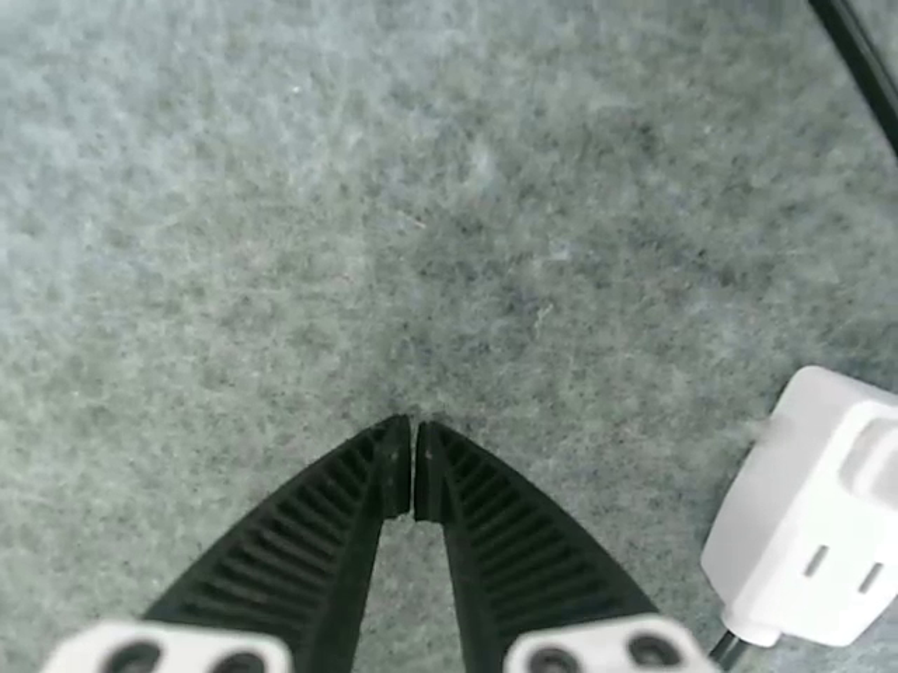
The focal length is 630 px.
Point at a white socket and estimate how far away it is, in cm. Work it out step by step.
Position in the image: (808, 511)
Edge pixels: (799, 370), (799, 637)
Apparent span = 637 - 370 = 267 px
True span ~ 5.1 cm
Depth = focal length * true span / apparent span = 630 * 5.1 / 267 = 12.0 cm
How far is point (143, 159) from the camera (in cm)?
10.9
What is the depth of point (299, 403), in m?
0.12
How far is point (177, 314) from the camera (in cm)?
11.7
